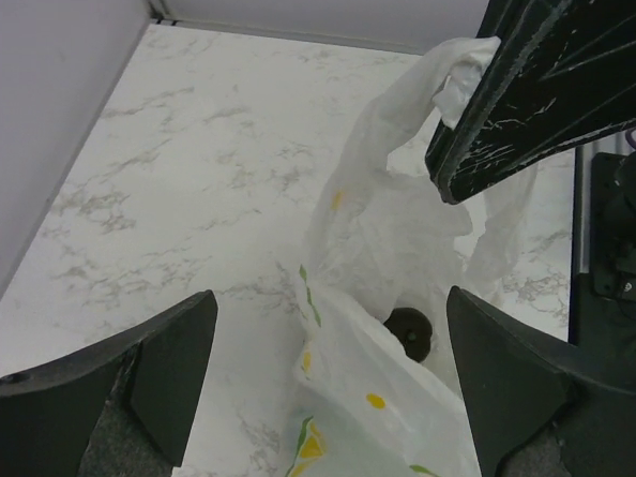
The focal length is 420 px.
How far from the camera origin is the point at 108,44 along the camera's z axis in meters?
0.690

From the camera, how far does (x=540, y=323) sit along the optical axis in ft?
1.558

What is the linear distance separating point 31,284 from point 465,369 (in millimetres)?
611

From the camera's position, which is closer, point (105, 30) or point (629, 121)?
point (629, 121)

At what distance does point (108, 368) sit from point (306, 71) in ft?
2.121

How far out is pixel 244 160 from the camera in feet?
1.989

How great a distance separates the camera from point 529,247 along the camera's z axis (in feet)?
1.680

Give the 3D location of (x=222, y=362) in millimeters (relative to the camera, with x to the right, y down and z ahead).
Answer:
(-113, 147, 497)

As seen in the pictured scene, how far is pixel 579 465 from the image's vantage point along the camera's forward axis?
2.63 inches

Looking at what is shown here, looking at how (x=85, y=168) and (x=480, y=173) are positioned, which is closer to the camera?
(x=480, y=173)

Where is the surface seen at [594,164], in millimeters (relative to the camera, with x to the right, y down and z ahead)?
(364, -97, 536)

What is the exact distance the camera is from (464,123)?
106 mm

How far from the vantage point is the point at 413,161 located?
1.892 feet

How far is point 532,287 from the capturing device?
492 mm

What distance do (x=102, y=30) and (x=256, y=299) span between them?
50.2cm

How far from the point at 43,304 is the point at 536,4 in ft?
2.061

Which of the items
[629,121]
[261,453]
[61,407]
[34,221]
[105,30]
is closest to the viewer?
[61,407]

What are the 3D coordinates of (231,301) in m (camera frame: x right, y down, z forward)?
(-0.107, 0.079, 0.526)

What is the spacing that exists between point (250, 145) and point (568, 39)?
0.556 metres

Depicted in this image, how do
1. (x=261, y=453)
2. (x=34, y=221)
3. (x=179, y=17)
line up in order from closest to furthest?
1. (x=261, y=453)
2. (x=34, y=221)
3. (x=179, y=17)

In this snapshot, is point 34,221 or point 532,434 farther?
point 34,221

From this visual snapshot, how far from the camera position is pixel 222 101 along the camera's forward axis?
65.4cm

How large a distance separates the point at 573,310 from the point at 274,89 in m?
0.514
